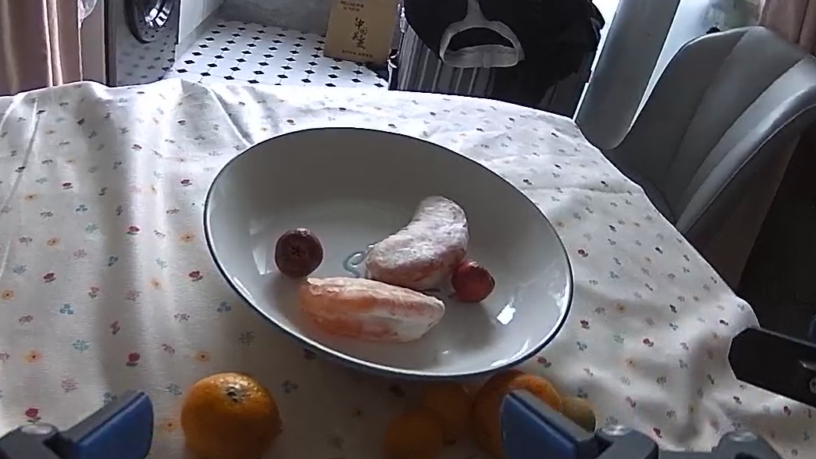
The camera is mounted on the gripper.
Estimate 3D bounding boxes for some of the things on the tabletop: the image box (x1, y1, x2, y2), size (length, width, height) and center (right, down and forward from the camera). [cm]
- orange fruit: [421, 382, 472, 444], [2.5, 1.9, 1.9], [1.9, 8.5, 26.1] cm

